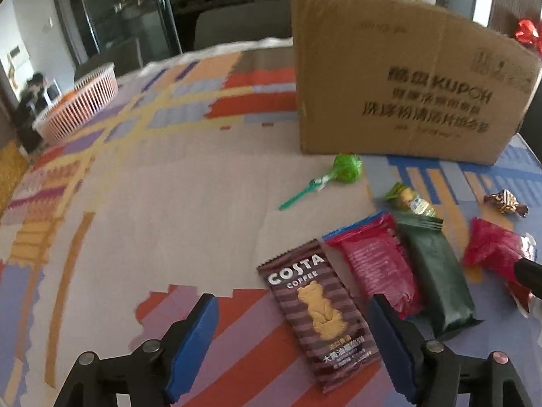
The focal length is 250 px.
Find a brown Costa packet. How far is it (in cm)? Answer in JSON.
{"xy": [332, 332], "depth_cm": 13.5}
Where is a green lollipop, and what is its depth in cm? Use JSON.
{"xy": [347, 166], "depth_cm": 18.9}
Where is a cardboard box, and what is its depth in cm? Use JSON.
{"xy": [392, 76], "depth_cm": 14.6}
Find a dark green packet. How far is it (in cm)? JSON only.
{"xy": [437, 268], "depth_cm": 13.7}
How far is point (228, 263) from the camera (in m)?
0.171
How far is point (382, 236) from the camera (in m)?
0.158
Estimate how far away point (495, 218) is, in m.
0.179
